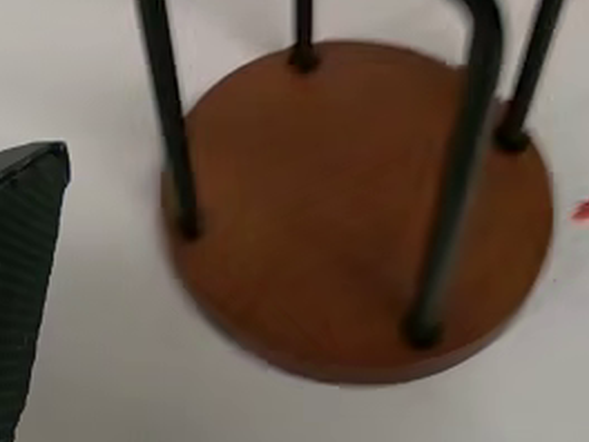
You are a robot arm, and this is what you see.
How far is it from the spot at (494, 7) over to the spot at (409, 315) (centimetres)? 10.3
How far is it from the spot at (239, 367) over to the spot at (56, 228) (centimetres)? 12.7
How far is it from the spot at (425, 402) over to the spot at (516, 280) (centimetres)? 3.8
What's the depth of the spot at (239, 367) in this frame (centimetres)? 22.3
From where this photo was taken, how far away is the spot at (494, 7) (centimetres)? 12.1
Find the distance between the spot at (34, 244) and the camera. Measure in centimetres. 9.3
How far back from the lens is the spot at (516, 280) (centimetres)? 22.4
